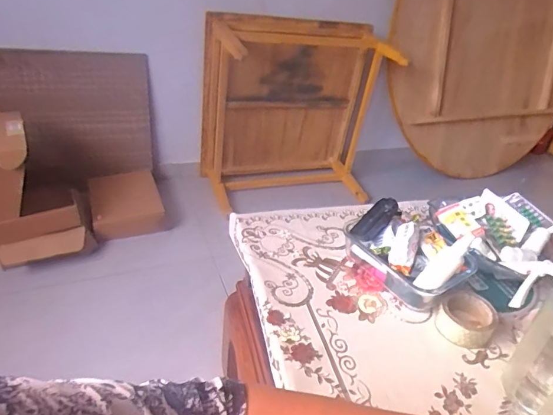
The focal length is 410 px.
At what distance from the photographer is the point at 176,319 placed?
142.8cm

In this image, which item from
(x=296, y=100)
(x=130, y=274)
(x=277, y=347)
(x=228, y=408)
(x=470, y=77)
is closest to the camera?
(x=228, y=408)

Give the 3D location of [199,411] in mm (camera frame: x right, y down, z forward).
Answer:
(-54, 143, 295)

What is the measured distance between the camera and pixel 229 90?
1.795 meters

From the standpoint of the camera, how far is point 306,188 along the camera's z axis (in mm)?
2100

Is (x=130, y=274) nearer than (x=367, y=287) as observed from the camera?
No

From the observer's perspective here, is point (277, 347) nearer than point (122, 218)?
Yes

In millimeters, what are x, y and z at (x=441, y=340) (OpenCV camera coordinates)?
(260, 208, 631)

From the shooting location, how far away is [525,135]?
2.276 m

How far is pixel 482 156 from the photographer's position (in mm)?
2329

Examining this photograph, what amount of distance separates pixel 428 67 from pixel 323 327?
5.489 ft

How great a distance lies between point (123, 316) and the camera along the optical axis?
142.3 centimetres

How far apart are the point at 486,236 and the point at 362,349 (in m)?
0.349

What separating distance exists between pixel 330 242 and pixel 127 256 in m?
0.950

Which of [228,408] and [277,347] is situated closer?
[228,408]

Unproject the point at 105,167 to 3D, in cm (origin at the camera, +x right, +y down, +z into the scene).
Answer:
(-74.1, -17.7, 180.8)

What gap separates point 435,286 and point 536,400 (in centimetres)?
19.5

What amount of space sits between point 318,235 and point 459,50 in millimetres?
1795

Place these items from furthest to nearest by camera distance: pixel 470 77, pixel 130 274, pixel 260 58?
1. pixel 470 77
2. pixel 260 58
3. pixel 130 274

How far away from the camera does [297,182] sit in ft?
6.907

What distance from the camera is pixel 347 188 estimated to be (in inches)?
83.06

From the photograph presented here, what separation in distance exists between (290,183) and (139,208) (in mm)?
794

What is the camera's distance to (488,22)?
199.7cm
